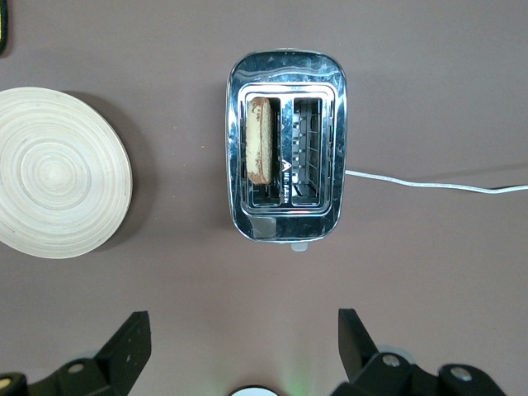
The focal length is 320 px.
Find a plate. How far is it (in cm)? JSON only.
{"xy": [67, 173], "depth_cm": 57.7}
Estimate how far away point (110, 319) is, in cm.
65.6
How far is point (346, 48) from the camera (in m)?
0.550
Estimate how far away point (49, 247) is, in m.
0.587
